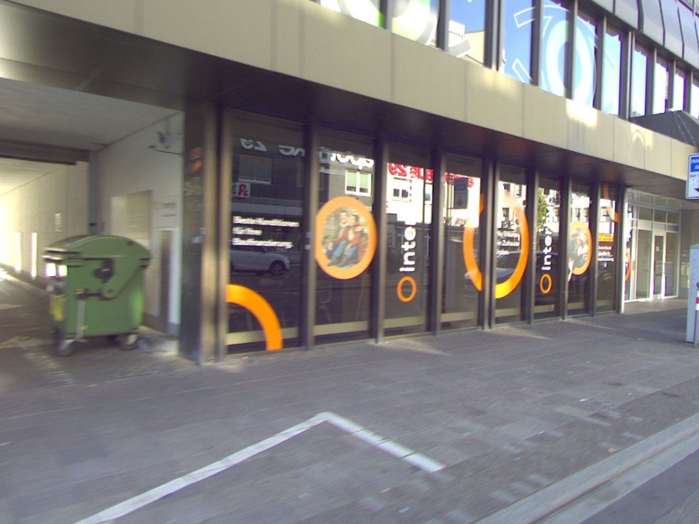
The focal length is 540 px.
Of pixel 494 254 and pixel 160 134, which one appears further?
pixel 494 254

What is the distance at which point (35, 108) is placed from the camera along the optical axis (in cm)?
729

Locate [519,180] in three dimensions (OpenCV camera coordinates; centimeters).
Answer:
(339, -155, 1058)

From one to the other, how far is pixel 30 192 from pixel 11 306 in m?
6.57

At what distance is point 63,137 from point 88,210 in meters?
1.36

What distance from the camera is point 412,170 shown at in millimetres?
9100

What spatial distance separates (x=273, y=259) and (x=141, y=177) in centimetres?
225

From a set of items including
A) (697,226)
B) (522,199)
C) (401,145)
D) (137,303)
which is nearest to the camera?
(137,303)

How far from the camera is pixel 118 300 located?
22.7ft

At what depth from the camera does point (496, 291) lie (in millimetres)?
9607

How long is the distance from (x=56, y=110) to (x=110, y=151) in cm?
221

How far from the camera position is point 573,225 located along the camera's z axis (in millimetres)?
11352

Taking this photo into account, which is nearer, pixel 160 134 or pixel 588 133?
pixel 160 134

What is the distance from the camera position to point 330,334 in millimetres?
8475

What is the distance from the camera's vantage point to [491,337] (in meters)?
8.50

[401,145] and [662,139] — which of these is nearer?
[401,145]

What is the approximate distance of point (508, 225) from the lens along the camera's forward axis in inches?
426

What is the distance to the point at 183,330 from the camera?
6740 millimetres

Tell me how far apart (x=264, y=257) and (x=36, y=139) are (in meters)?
5.83

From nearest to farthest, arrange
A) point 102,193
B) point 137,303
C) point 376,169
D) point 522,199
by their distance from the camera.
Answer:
1. point 137,303
2. point 376,169
3. point 102,193
4. point 522,199

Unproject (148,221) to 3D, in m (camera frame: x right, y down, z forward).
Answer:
(-2.83, -0.56, 7.77)

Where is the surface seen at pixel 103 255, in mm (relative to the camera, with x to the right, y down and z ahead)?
(-3005, -82, 6739)

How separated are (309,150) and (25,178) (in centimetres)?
1180
